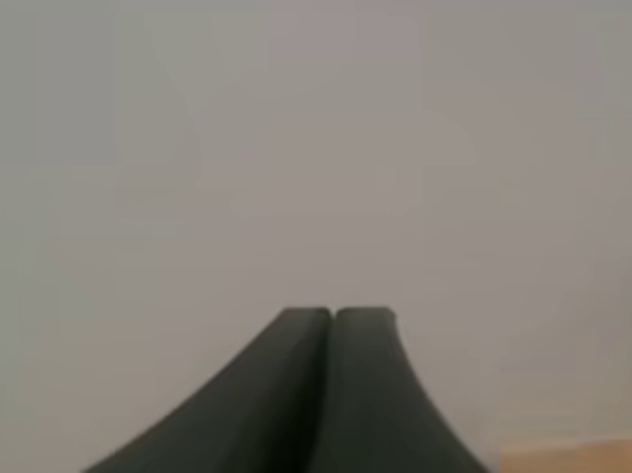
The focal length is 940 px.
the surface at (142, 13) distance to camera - 34.5 centimetres
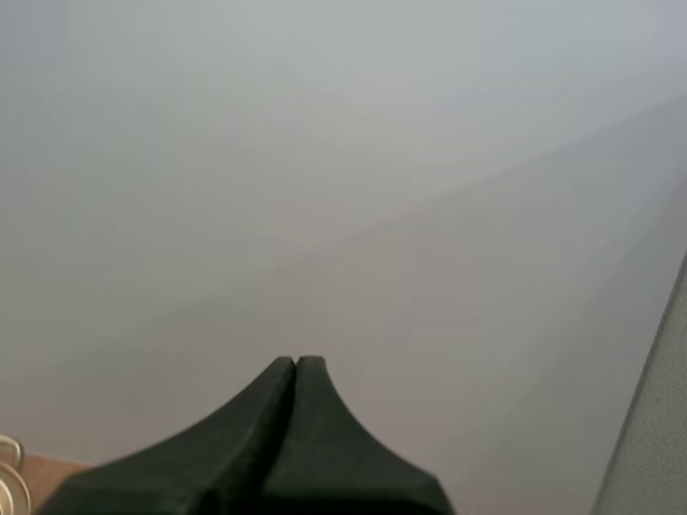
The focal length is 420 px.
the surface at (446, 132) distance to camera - 45.0 centimetres
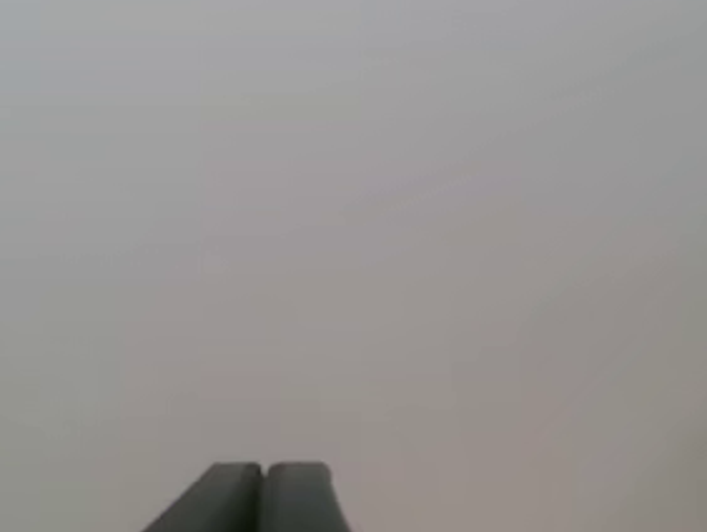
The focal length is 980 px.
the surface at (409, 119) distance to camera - 46.5 centimetres
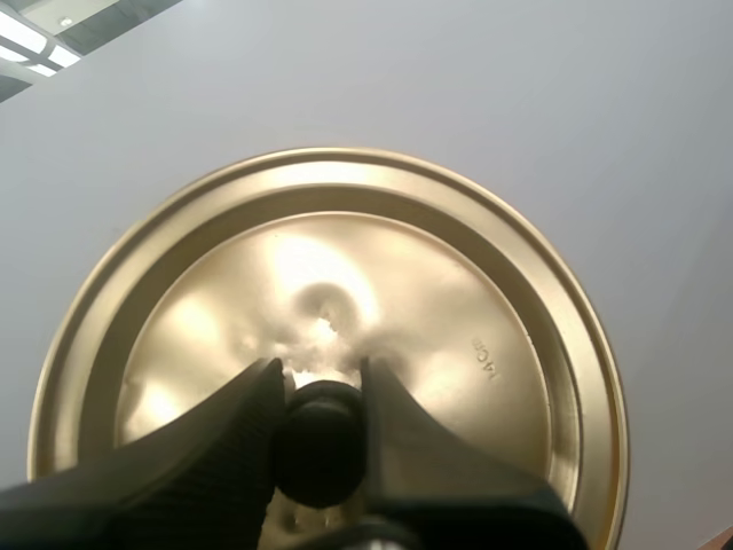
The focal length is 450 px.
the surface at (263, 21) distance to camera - 34.7 centimetres
